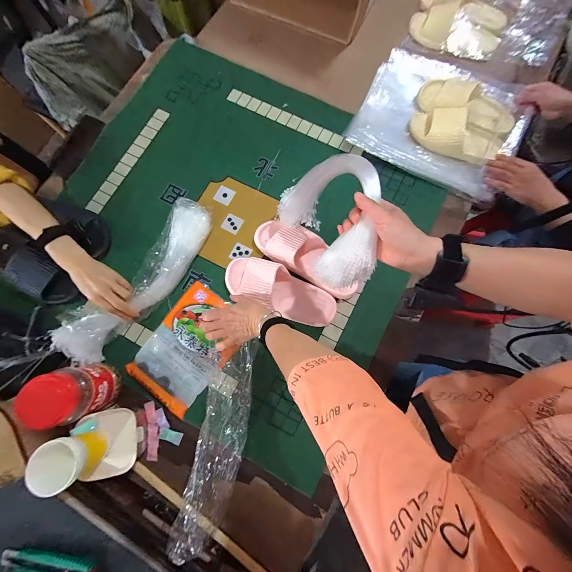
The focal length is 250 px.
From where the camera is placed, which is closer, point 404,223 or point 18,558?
point 404,223

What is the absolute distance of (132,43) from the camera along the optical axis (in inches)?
34.13

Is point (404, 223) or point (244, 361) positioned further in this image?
point (244, 361)

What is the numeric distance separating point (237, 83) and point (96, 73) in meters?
0.56

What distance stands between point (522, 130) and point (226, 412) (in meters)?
0.98

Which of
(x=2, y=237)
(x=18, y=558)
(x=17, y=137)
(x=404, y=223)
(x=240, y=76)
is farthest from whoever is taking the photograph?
(x=17, y=137)

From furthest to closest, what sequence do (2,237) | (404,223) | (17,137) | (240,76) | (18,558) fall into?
(17,137) > (240,76) > (2,237) > (18,558) > (404,223)

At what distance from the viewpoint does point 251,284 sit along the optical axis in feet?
1.80

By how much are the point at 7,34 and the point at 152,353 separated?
246.5cm

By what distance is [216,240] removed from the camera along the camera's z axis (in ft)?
2.03

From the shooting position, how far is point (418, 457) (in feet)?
0.58

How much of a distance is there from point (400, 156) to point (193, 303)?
24.52 inches

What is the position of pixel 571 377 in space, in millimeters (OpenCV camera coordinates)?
(280, 90, 249)

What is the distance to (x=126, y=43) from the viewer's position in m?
0.87

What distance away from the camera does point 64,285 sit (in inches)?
22.68

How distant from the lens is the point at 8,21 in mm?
1534

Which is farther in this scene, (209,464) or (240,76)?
(240,76)

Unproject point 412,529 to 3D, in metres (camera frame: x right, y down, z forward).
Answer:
(0.070, 0.136, 0.141)

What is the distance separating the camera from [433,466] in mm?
172

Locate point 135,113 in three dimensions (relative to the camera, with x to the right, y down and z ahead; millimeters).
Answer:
(-408, -466, 684)

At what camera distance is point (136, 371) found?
0.54 metres

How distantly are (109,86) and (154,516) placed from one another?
128.5cm

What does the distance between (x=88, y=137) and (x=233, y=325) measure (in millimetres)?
684
